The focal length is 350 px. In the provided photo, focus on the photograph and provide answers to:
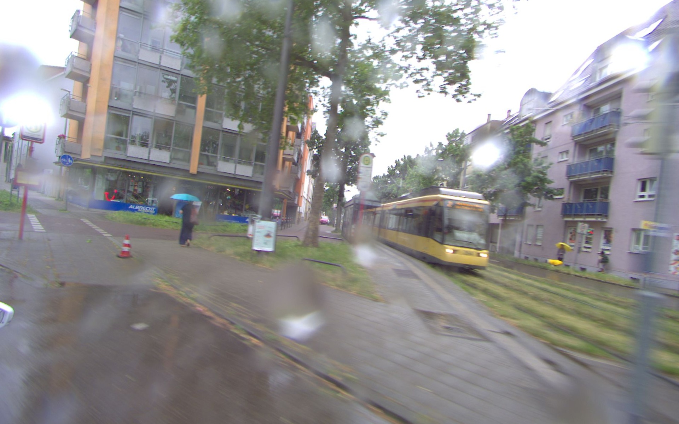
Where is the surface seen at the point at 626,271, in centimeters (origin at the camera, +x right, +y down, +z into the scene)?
(1634, 277, 2000)

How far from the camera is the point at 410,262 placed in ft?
42.2

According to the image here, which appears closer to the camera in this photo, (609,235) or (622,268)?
(622,268)

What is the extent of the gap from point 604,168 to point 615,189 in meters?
1.39

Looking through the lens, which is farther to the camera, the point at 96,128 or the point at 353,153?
the point at 353,153

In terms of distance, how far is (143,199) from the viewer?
2607cm

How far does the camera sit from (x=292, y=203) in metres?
36.5

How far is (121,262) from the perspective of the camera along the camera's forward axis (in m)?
7.92

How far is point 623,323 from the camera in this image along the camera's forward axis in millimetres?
7670

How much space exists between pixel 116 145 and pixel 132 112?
2078 millimetres

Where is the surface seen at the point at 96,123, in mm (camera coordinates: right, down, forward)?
(-13733, -5318, 19620)

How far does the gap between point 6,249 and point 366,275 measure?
27.0 feet

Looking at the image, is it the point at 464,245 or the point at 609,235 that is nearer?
the point at 464,245

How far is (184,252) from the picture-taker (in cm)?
1052

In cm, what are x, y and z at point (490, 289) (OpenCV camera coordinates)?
(445, 195, 1041)

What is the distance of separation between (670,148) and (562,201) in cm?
2683

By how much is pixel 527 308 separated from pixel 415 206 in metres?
9.08

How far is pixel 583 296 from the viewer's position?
1164 centimetres

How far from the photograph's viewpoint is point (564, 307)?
903 cm

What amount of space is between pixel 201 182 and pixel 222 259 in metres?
14.2

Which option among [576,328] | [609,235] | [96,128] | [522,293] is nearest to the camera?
[576,328]

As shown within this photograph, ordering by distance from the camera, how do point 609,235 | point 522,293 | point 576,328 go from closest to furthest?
point 576,328 < point 522,293 < point 609,235

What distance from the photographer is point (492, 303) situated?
7.91 metres
